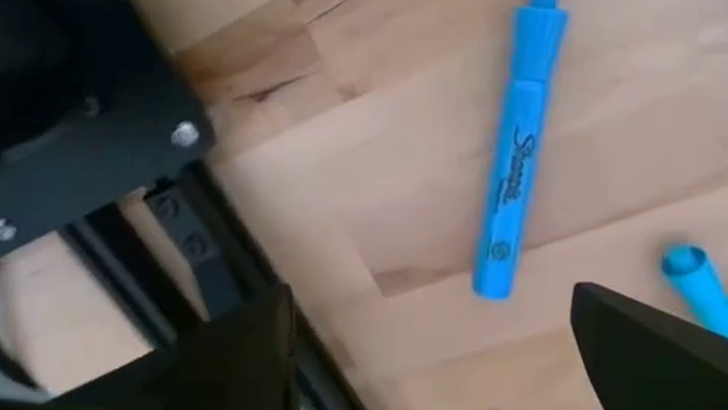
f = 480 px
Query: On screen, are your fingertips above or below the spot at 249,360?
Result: above
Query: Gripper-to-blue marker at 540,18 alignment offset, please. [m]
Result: right: 0.039 m, then up: 0.066 m
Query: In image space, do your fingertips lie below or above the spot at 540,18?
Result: below
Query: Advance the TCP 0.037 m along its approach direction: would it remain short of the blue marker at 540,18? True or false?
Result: true
